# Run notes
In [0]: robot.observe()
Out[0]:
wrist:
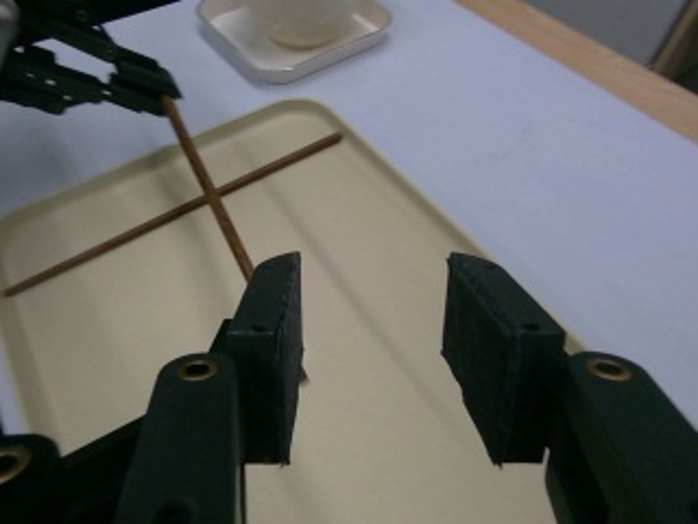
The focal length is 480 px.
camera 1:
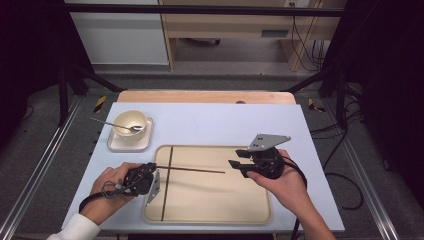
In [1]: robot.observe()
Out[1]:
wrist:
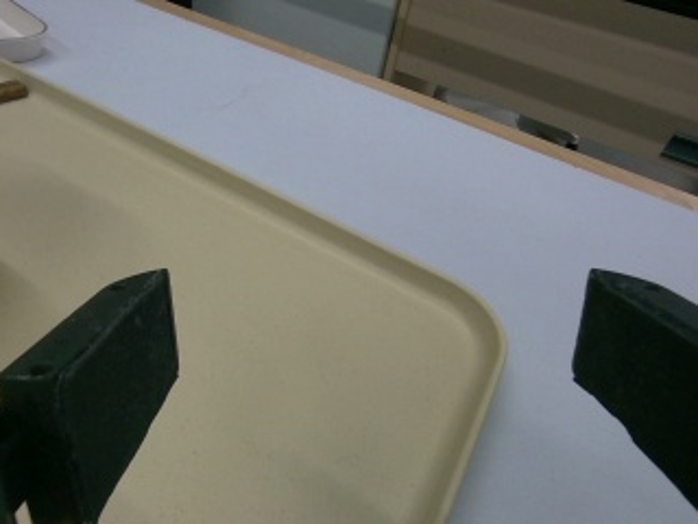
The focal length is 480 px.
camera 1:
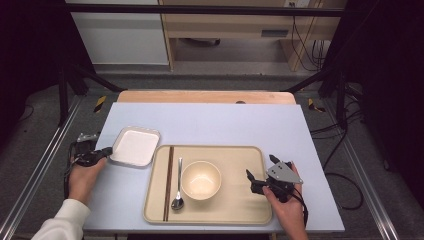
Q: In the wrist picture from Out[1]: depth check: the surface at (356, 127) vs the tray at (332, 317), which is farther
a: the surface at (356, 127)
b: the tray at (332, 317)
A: a
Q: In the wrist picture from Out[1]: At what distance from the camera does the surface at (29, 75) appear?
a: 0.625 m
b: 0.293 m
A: b
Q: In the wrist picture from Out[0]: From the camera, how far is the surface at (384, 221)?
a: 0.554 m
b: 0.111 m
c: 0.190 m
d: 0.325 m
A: d
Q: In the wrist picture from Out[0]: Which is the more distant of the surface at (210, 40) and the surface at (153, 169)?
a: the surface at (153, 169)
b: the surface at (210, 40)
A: b
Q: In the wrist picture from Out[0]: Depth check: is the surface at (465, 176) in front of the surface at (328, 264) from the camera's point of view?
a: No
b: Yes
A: a
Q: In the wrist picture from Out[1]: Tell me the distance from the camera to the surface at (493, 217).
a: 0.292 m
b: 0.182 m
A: a
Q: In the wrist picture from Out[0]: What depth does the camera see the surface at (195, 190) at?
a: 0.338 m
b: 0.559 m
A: a
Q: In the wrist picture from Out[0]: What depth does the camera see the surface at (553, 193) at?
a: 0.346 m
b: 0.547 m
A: a
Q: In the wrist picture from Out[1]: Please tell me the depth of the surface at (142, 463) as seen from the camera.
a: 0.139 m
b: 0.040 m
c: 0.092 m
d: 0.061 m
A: a
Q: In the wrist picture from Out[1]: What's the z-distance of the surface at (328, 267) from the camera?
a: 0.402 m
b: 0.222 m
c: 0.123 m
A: b
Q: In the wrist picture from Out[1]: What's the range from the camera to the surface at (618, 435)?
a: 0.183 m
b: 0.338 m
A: a
